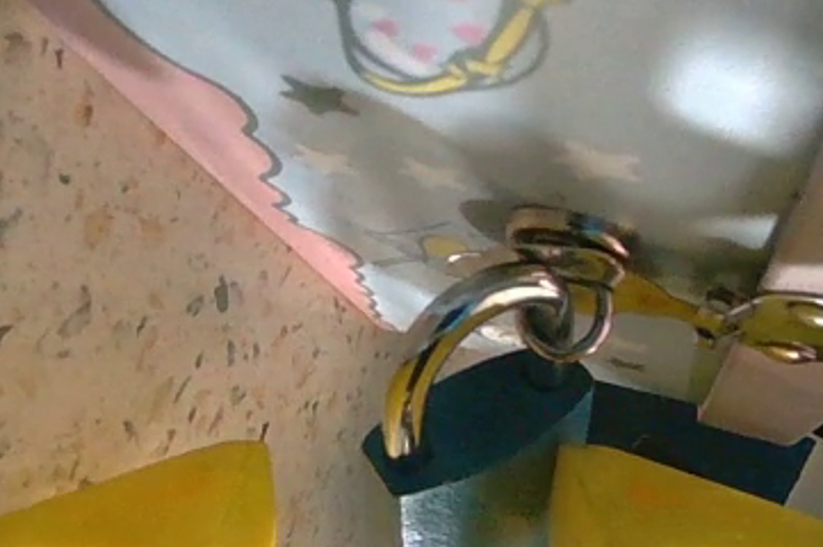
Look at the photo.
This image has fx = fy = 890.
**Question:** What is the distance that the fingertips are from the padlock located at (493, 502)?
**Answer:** 0.9 cm

